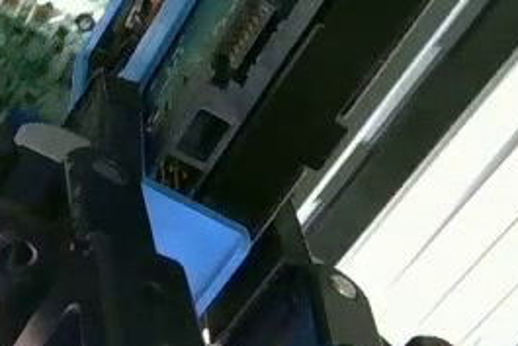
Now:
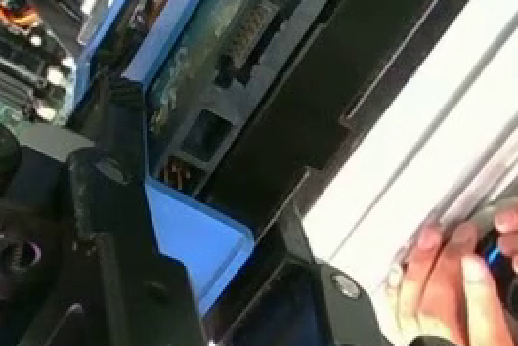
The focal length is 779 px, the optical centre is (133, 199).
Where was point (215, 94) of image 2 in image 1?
moved
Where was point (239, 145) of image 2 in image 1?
moved
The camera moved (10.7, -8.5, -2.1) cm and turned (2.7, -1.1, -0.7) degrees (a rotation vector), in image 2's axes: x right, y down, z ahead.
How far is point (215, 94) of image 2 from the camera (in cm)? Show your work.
Match in image 1: it moved, so can't triangulate
Depth ≈ 12.8 cm
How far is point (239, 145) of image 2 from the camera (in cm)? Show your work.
Match in image 1: it moved, so can't triangulate
Depth ≈ 13.1 cm
